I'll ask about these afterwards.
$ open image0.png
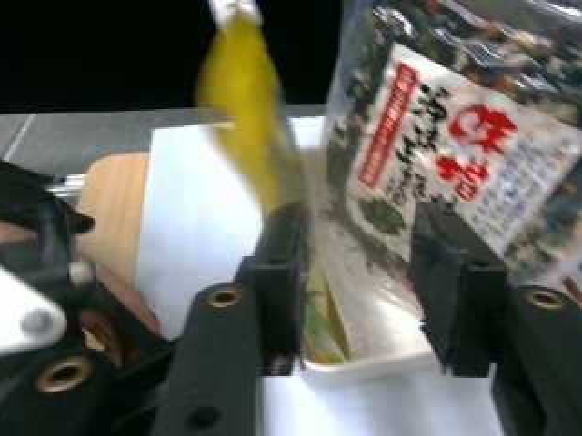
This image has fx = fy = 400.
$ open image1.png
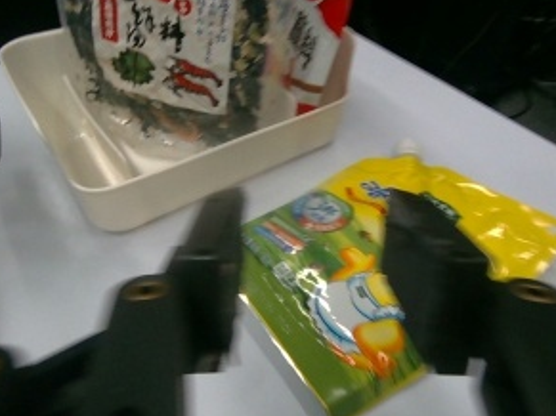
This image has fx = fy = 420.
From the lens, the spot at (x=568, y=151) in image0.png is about 160 mm away.
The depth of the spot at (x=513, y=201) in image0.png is 185 mm.
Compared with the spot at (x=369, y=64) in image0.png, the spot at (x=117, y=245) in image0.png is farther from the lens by 159 mm.
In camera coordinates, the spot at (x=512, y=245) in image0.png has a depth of 199 mm.
